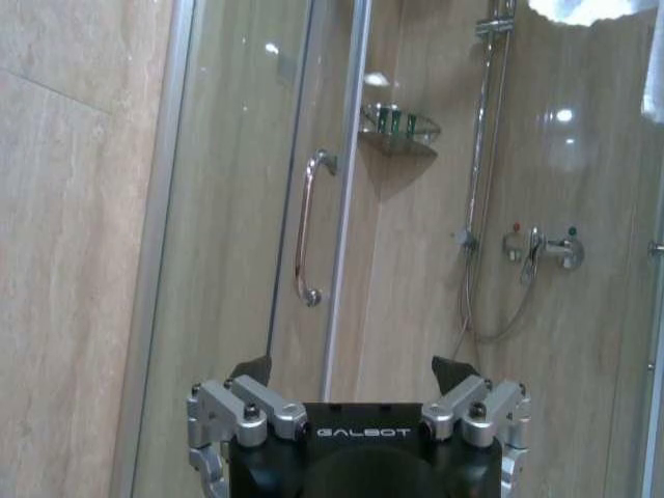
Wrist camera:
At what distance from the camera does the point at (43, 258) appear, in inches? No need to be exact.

22 in, roughly.

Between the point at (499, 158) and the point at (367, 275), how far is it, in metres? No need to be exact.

approx 0.55 m

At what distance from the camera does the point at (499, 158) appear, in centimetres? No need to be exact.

Roughly 108 cm.

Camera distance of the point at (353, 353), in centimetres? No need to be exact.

The point at (353, 353) sits about 130 cm away.

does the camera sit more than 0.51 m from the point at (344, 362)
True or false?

true

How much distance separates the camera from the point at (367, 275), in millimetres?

Around 1324 mm.

